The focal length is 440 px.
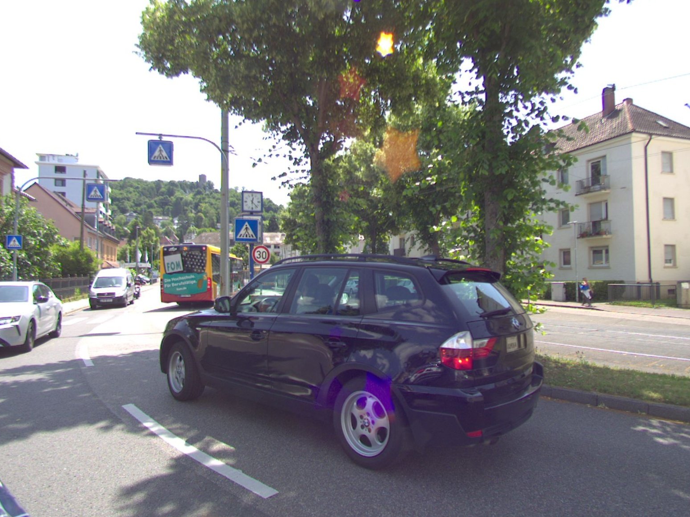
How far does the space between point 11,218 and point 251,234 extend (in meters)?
15.8

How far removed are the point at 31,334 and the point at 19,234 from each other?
1681 cm

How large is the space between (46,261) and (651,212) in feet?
116

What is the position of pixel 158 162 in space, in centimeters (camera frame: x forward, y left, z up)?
(1501, 639, 319)

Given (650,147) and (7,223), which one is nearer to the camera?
(7,223)

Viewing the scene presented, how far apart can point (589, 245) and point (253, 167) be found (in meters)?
27.1

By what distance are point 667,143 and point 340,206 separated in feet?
90.0

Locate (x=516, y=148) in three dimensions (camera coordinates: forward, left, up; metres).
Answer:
(7.41, -2.84, 1.78)

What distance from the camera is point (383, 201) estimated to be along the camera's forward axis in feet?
95.8

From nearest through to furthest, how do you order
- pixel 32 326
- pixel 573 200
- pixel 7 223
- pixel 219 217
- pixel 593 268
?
pixel 573 200
pixel 32 326
pixel 219 217
pixel 7 223
pixel 593 268

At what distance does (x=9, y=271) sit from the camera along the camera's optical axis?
20332mm

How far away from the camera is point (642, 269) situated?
27467 millimetres

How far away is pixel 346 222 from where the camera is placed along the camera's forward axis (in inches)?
462

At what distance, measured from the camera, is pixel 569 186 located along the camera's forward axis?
328 inches

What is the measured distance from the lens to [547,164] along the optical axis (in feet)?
24.0

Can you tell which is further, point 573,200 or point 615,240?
point 615,240

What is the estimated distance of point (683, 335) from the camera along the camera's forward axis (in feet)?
42.4

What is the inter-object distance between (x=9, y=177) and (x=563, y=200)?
105ft

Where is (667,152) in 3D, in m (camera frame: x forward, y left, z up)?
(28.65, -20.51, 6.59)

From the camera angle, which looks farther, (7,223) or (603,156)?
(603,156)

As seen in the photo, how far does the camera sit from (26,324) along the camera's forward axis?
899cm

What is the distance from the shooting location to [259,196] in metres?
20.9

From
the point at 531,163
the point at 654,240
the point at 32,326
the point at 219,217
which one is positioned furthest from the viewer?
the point at 654,240
